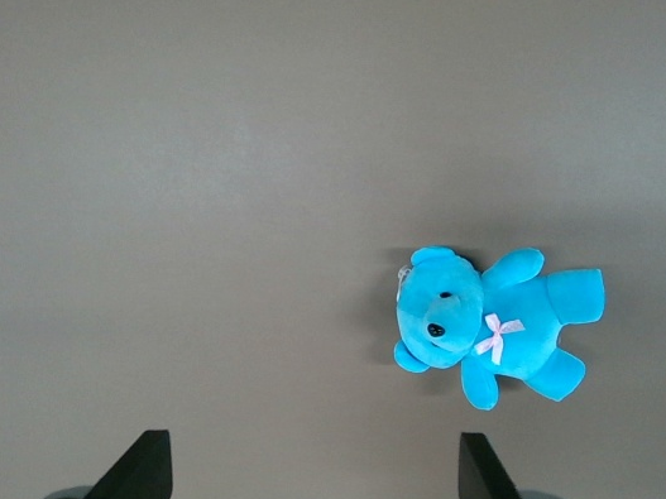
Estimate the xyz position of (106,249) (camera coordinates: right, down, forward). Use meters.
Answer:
(-0.262, 0.001, 0.575)

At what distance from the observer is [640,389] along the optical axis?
1.762ft

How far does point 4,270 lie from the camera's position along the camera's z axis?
589 mm

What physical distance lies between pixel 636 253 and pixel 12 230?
70.7 centimetres

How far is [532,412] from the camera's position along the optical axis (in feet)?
1.808

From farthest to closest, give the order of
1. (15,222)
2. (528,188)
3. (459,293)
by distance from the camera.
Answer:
(15,222) > (528,188) > (459,293)

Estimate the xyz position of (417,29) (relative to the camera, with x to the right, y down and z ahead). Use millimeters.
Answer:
(87, -223, 509)

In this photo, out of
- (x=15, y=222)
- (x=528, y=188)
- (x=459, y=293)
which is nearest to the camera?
(x=459, y=293)

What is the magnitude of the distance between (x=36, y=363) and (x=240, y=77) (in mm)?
425

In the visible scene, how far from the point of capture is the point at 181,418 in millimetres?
599

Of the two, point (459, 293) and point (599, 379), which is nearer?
point (459, 293)

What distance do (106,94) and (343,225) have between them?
0.295m

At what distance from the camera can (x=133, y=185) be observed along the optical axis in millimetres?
561

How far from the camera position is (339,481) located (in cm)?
58.8

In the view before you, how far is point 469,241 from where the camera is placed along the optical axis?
1.755ft

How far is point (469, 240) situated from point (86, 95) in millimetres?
449

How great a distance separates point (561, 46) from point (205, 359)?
517mm

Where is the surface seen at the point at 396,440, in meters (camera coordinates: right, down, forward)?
(0.076, 0.229, 0.573)

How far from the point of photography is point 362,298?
1.817ft

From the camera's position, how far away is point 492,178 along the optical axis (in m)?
0.522

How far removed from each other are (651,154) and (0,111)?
0.707 metres

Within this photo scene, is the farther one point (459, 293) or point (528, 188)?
point (528, 188)
